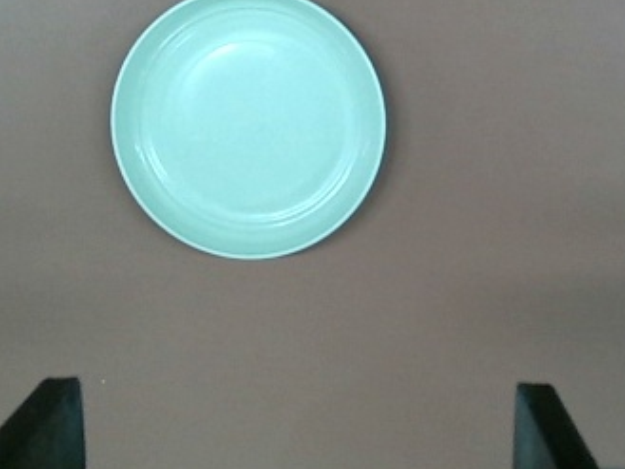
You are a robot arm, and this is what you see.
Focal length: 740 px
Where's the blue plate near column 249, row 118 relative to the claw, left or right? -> left
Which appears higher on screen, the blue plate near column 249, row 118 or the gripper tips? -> the blue plate near column 249, row 118
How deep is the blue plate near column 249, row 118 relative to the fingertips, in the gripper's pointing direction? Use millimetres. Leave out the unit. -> 391
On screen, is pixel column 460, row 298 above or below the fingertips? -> above
